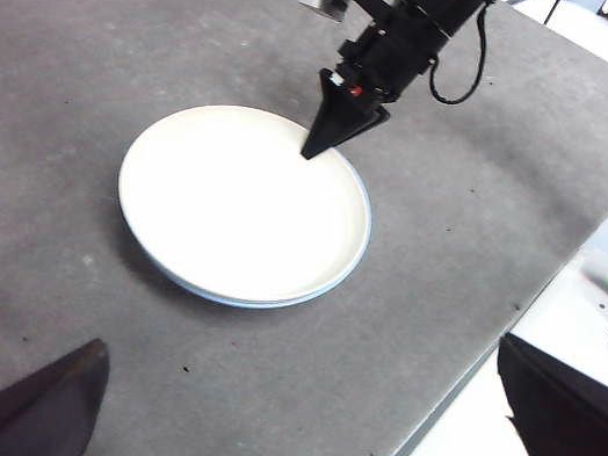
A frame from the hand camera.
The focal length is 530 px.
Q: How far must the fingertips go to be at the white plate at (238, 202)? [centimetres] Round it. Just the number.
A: 38
